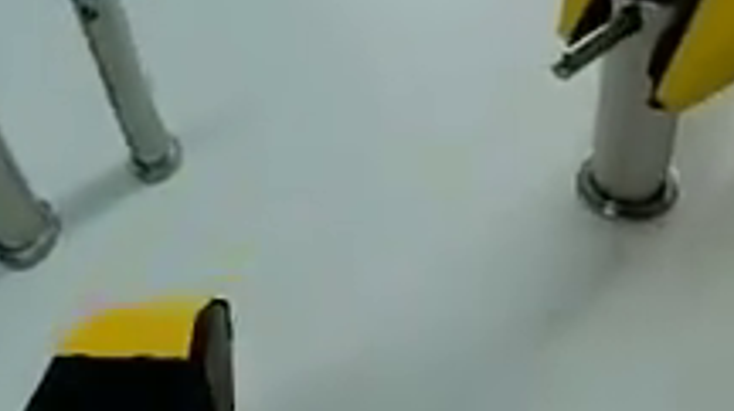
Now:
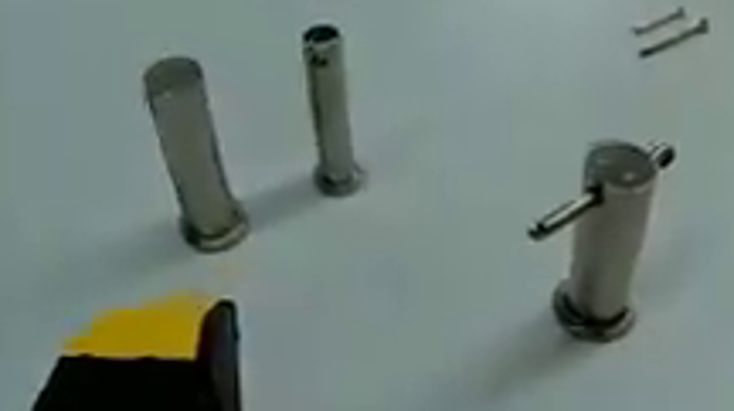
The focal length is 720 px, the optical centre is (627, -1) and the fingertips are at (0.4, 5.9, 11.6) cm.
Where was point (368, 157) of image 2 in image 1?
[181, 129]
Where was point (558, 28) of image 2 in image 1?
out of view
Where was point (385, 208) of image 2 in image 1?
[210, 185]
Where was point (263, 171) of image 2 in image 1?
[77, 163]
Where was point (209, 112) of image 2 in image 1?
out of view
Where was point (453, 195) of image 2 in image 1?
[291, 156]
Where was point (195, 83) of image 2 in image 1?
out of view
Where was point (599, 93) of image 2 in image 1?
[461, 14]
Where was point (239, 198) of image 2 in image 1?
[46, 199]
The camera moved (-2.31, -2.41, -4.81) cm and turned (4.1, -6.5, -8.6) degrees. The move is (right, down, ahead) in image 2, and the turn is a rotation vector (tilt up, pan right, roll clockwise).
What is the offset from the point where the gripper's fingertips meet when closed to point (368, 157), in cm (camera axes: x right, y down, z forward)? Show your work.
Same point in image 1: (181, 129)
Lens distortion: too large to triangulate
Depth ~ 25.8 cm
Right of the camera ~ -9.9 cm
Down from the camera ~ 6.1 cm
From the fingertips = (right, down, depth) - fingertips = (-9.9, 6.1, 25.8) - (0.4, 5.9, 11.6) = (-10.3, 0.2, 14.2) cm
Is that point where the fingertips would close? no
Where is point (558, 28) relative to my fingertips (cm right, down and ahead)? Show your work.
Same point in image 1: out of view, so can't triangulate
Depth ~ 36.4 cm
Right of the camera = (x - centre x) * depth / focal length = (558 - 627) * 36.4 / 720 = -3.5 cm
Down from the camera = (y - centre y) * depth / focal length = (28 - (-1)) * 36.4 / 720 = 1.5 cm
From the fingertips = (right, down, depth) - fingertips = (-3.5, 1.5, 36.4) - (0.4, 5.9, 11.6) = (-3.9, -4.4, 24.8) cm
Is that point where the fingertips would close? no
